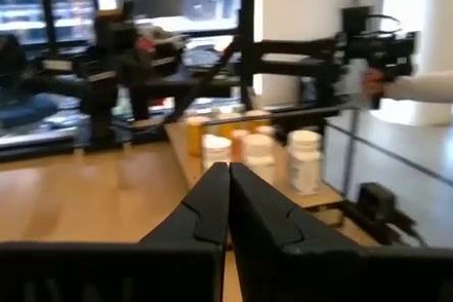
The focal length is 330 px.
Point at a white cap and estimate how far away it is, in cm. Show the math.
Position in the image: (258, 143)
Edges: (244, 146), (273, 144)
Span in the image = √((273 - 244)² + (146 - 144)²) = 29 px
True span ≈ 3.9 cm
Distance = focal length × true span / span in the image = 330 × 3.9 / 29 = 44.4 cm
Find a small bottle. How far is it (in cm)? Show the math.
Position in the image: (217, 146)
Edges: (203, 153), (231, 153)
Span in the image = 231 - 203 = 28 px
True span ≈ 3.8 cm
Distance = focal length × true span / span in the image = 330 × 3.8 / 28 = 44.8 cm
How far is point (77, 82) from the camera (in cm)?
74.7
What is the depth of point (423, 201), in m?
1.971
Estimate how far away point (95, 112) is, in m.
0.757
